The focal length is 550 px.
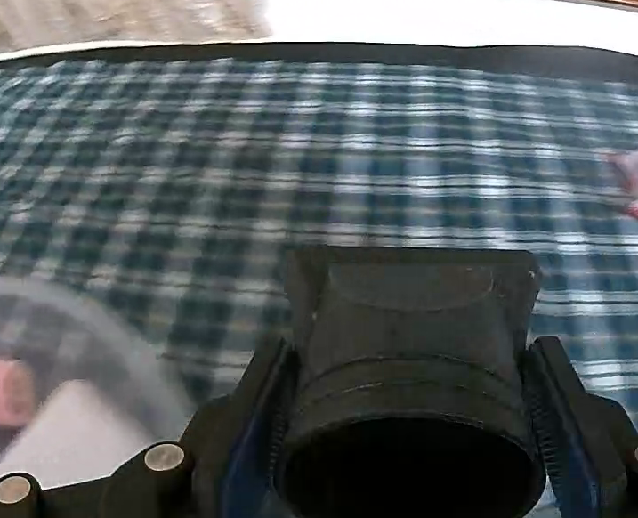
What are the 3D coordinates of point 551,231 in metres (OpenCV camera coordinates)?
(0.118, -0.013, 0.261)

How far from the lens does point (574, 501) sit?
0.239ft

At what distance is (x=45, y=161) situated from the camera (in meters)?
0.327

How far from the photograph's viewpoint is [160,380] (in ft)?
0.586

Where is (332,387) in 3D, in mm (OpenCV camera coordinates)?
(2, 21, 90)

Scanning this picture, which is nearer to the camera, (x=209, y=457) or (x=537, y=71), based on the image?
(x=209, y=457)

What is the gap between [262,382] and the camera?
99mm

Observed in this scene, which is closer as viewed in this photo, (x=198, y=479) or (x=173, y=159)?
(x=198, y=479)

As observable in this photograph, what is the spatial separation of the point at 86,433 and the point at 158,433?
0.080 feet

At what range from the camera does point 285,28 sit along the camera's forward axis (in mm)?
424

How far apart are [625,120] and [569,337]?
20.4 cm

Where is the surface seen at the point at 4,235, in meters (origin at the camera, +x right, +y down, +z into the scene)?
(-0.183, -0.009, 0.280)

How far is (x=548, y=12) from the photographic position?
37.6 cm

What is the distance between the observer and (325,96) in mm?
360

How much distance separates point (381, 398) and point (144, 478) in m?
0.039

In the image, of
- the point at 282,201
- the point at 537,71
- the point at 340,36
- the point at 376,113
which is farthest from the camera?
the point at 340,36

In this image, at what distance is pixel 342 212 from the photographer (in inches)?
10.99

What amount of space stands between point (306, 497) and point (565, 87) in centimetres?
36.5

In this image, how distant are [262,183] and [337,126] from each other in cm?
6.8

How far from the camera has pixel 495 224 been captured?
26.7 cm

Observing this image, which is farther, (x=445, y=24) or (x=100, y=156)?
(x=445, y=24)

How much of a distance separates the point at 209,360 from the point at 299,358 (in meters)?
0.120

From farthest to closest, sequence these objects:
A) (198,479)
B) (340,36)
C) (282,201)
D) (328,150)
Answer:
1. (340,36)
2. (328,150)
3. (282,201)
4. (198,479)
